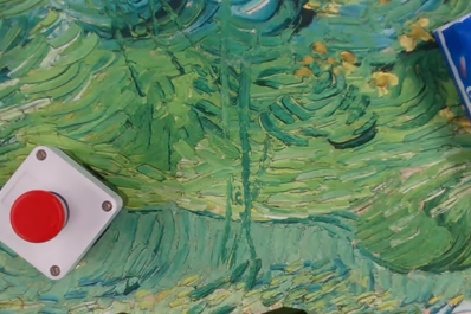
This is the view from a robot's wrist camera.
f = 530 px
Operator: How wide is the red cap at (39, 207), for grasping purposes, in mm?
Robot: Around 35 millimeters
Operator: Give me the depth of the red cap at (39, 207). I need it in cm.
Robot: Around 35 centimeters
